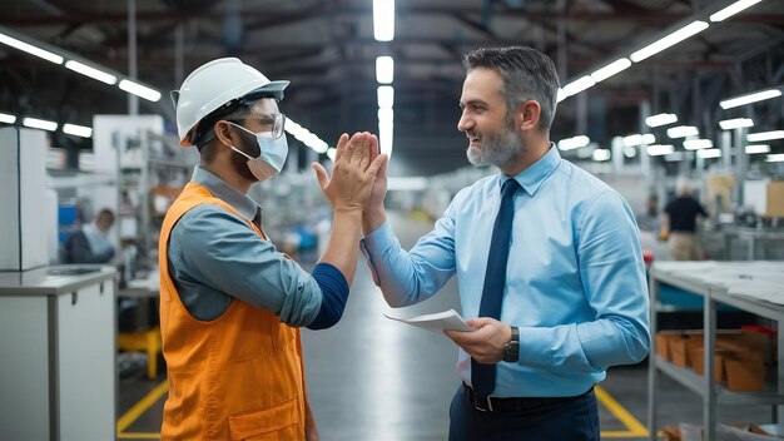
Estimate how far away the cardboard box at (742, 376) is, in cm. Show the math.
Endpoints: (725, 374), (765, 374)
Actual size: about 19.8 cm
Size in pixels = 765 - 725 = 40 px
Focal length: about 670 px
Distance = focal length * actual size / size in pixels = 670 * 19.8 / 40 = 331.6 cm
